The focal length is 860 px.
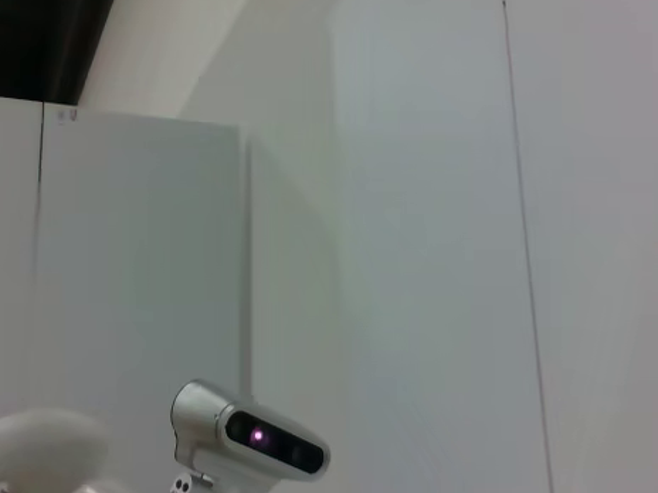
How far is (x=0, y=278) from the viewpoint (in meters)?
1.432

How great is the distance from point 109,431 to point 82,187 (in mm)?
448

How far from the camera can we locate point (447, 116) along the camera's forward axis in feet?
3.115

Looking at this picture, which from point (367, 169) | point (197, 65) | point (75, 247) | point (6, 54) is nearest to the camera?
point (367, 169)

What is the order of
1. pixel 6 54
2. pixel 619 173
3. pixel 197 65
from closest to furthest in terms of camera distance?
1. pixel 619 173
2. pixel 197 65
3. pixel 6 54

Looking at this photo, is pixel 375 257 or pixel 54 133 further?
pixel 54 133

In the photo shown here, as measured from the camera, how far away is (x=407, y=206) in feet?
3.313

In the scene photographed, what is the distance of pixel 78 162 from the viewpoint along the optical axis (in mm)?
1574

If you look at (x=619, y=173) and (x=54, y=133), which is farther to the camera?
(x=54, y=133)

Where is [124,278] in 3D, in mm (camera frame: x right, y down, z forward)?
(-363, 56, 1508)

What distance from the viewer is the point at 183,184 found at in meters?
1.619

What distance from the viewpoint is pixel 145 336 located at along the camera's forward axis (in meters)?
1.480

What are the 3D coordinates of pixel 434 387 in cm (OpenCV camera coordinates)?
(11.3, 15.1, 91.7)

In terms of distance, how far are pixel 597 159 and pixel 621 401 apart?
0.657 feet

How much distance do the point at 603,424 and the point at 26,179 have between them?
1.155 meters

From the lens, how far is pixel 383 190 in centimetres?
106.7

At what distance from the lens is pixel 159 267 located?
153.8 centimetres

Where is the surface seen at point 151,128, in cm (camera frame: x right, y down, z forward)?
(-34.3, -22.8, 165.6)

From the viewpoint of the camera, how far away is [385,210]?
3.471 feet

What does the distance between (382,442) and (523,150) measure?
0.392 metres

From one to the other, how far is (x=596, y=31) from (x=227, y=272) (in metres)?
0.950

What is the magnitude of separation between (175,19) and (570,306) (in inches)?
74.89

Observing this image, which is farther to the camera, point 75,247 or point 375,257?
point 75,247
